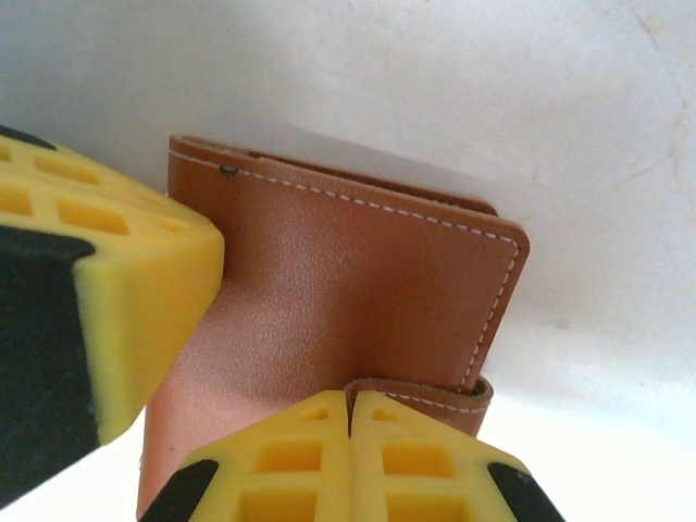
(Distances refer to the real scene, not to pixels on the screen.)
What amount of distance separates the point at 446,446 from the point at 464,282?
0.109 ft

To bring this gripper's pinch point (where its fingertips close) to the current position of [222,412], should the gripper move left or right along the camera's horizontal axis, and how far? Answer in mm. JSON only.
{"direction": "left", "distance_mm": 31}

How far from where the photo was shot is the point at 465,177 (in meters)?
0.09

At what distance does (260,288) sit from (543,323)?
0.07 metres

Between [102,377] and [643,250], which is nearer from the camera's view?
[102,377]

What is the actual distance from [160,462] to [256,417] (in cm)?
3.2

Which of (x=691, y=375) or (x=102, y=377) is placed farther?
(x=691, y=375)

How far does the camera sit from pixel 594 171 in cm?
9.1

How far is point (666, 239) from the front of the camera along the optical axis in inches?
3.68

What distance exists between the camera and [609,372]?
105 mm

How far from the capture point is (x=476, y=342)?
9.2cm

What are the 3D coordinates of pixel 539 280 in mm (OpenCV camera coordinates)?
(45, 4, 99)

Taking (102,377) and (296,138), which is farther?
(296,138)

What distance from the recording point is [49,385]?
0.06 meters

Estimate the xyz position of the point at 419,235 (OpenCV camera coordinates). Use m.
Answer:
(0.015, -0.005, 0.086)

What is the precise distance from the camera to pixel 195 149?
0.09m

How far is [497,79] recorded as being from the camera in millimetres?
87

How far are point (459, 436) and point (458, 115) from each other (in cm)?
6.3

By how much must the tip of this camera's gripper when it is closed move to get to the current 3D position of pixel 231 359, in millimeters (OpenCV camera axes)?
(-28, -11, 5)

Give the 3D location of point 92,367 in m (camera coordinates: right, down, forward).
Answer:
(-0.035, 0.015, 0.059)

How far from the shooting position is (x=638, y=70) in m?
0.08

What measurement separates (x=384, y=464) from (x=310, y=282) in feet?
0.13

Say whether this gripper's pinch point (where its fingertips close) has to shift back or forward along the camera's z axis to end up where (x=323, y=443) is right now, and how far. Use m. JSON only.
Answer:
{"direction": "back", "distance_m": 0.025}

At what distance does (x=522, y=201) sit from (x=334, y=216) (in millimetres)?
42

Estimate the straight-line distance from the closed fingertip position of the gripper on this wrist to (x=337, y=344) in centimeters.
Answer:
1.6
